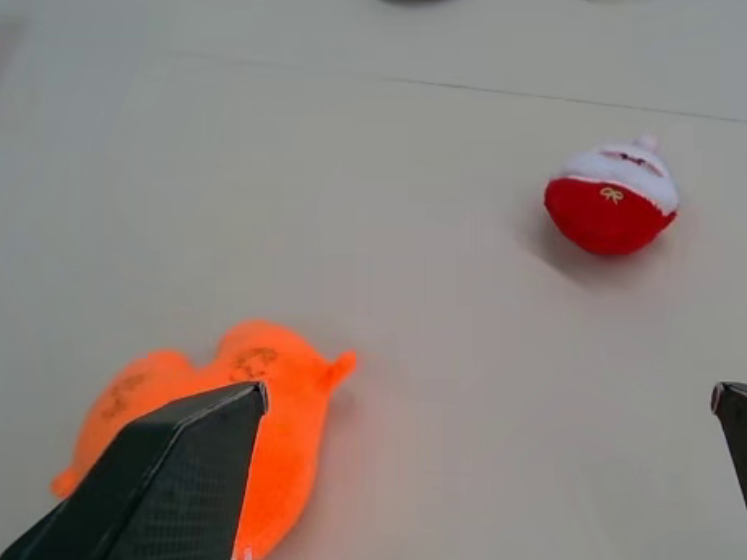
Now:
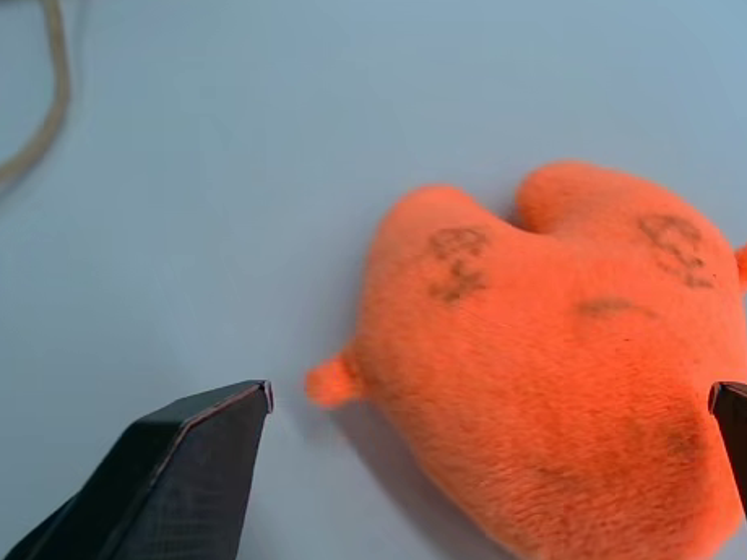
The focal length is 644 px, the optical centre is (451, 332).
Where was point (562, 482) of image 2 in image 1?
hidden
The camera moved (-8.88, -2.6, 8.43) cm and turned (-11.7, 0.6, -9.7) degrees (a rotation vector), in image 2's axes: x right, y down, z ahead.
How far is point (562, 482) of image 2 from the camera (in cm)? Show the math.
Match in image 1: hidden, so can't triangulate
Depth by eye ≈ 10.3 cm
